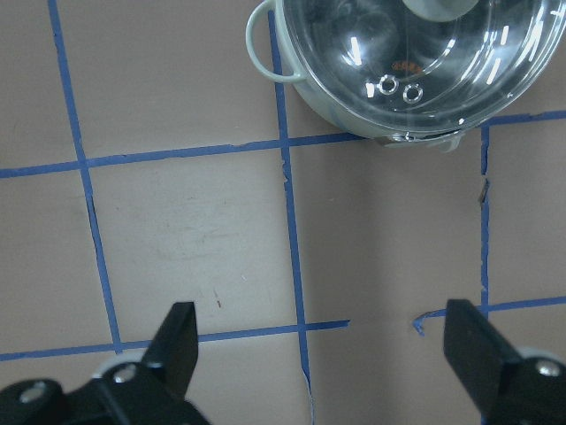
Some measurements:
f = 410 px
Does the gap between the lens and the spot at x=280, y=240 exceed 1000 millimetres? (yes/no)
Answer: No
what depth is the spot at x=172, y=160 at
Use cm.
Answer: 49.2 centimetres
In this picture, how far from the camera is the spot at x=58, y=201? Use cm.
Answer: 49.7 centimetres
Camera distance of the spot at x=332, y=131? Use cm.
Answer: 49.0 centimetres
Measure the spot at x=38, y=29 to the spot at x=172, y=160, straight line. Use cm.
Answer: 20.3 centimetres
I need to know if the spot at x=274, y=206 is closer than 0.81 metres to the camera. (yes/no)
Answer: Yes
